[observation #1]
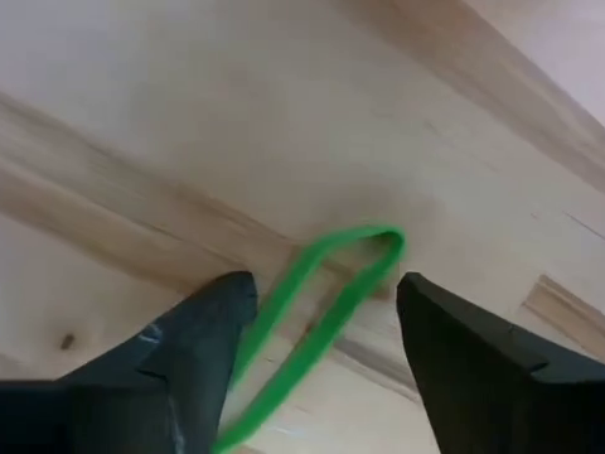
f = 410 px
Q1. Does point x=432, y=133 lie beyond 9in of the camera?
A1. No

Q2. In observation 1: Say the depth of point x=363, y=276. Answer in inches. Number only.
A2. 4.3

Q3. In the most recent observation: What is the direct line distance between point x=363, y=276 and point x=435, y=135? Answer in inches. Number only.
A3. 1.6

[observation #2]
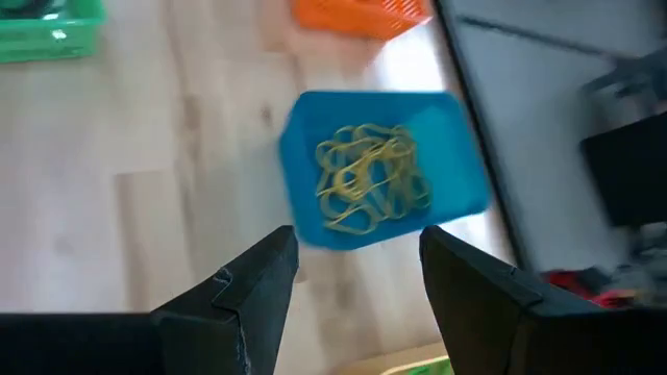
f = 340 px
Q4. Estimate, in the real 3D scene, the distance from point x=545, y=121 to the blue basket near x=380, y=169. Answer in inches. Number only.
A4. 89.7

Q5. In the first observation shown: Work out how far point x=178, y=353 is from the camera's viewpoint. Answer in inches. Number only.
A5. 2.5

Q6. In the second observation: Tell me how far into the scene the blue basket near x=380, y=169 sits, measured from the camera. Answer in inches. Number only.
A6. 14.1

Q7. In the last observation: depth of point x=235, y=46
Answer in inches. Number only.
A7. 12.6

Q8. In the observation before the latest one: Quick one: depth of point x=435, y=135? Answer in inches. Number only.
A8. 4.0

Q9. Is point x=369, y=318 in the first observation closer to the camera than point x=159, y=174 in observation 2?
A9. Yes

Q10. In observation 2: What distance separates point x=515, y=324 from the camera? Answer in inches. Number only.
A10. 2.5

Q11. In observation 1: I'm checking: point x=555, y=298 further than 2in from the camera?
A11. Yes

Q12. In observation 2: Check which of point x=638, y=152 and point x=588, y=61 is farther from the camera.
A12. point x=588, y=61

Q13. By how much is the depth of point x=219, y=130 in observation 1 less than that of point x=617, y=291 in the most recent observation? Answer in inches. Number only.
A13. 48.5

